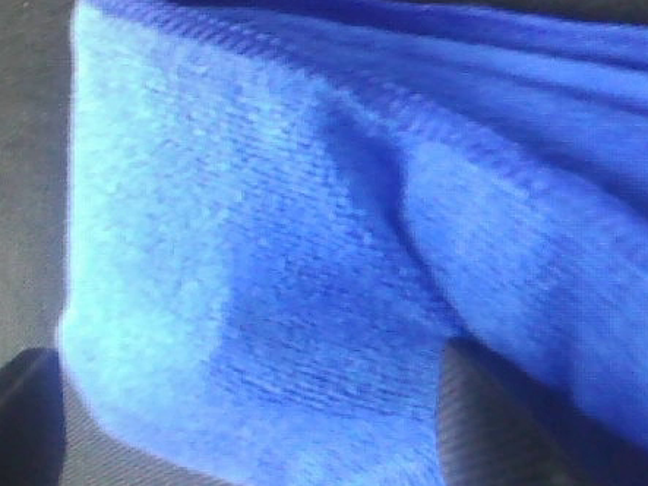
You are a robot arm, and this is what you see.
Point the gripper at the towel at (262, 246): going by the camera picture, up or down?
up
How far in the gripper's pointing direction does the towel at (262, 246) lie beyond the fingertips? Roughly is fine.
around 2 cm
